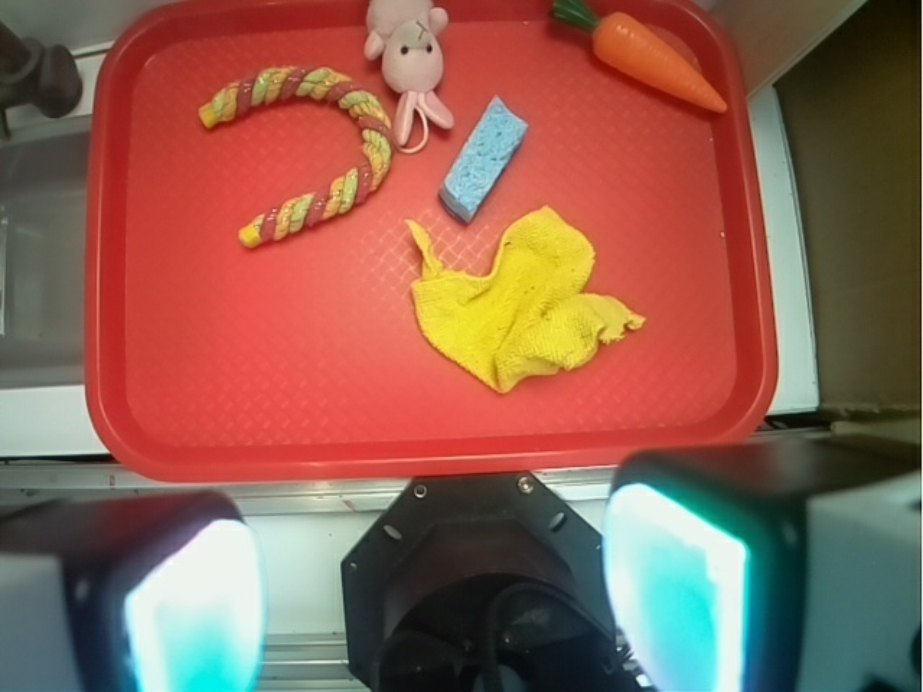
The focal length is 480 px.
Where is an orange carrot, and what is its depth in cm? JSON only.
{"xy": [658, 61], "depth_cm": 27.6}
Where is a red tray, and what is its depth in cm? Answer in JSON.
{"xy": [289, 418], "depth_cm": 28.1}
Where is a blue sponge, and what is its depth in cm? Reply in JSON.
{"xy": [483, 154], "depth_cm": 27.1}
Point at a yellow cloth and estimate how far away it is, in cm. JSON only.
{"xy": [528, 297], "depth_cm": 27.6}
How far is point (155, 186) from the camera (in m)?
0.287
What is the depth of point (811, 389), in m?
0.301
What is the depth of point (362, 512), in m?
0.285
